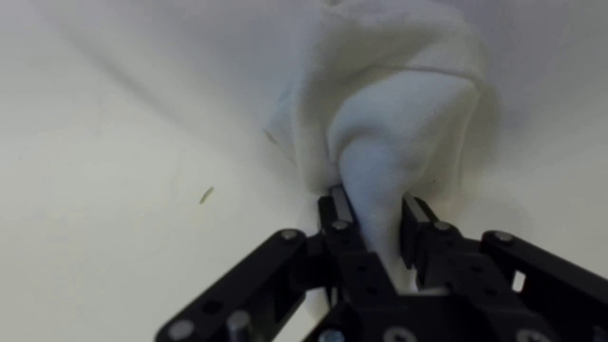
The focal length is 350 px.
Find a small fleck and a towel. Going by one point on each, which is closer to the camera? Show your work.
Small fleck: at (210, 191), depth ≈ 19.2 cm
Towel: at (378, 99), depth ≈ 14.1 cm
Comparison: 14.1 < 19.2
Answer: towel
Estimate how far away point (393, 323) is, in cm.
7.5
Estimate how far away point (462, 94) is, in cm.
13.9
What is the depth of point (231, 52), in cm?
16.2
